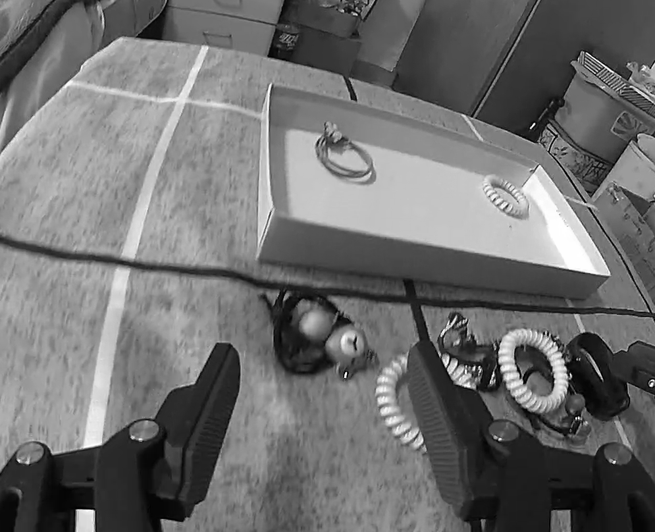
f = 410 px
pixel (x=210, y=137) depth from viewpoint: 0.264m.
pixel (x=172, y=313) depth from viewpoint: 0.172m.
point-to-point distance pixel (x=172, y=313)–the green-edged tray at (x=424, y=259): 0.135m.
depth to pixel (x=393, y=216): 0.272m.
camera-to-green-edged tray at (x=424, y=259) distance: 0.221m.
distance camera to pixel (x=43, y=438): 0.114m.
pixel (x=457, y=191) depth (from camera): 0.326m.
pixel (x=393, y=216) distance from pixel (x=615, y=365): 0.184m.
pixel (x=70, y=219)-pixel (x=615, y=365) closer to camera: Pixel (x=70, y=219).
